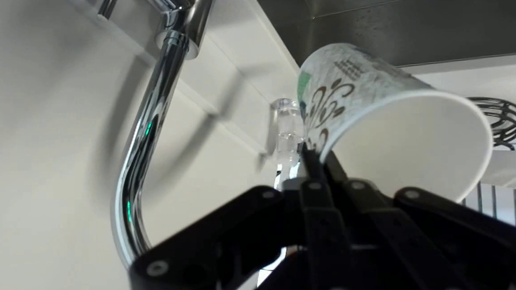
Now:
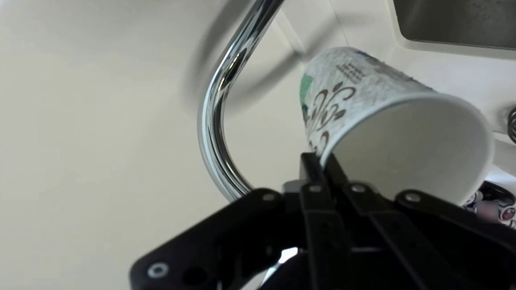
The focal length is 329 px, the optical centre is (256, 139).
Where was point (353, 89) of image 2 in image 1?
moved
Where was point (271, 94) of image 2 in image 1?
[196, 163]
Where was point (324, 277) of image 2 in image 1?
on the gripper
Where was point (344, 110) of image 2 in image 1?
moved
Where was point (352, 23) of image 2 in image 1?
[256, 73]
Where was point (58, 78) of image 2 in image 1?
out of view
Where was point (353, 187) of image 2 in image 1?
on the gripper
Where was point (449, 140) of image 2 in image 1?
hidden
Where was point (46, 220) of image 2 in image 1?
out of view
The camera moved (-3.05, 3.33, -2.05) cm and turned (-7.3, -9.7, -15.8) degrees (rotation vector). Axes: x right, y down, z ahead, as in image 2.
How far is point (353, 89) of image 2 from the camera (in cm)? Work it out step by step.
In image 1: it moved, so can't triangulate
Depth ≈ 16.0 cm
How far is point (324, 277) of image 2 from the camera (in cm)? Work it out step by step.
In image 1: it moves with the camera, so can't triangulate
Depth ≈ 7.4 cm
